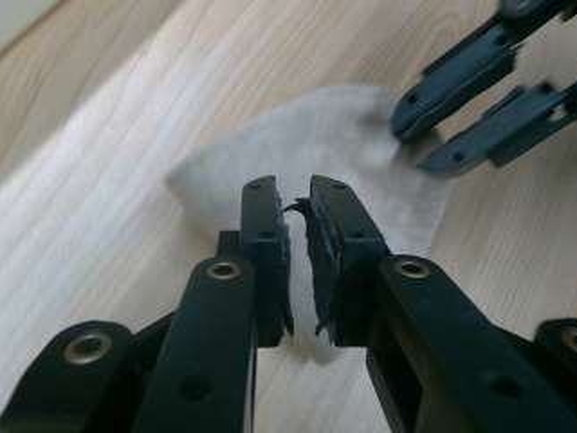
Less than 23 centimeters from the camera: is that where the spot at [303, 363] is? yes
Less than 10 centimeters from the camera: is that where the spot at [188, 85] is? no
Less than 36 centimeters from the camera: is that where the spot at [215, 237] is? yes
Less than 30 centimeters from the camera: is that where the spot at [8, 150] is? yes
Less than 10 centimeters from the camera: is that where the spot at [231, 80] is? no
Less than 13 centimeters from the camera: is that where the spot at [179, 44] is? no
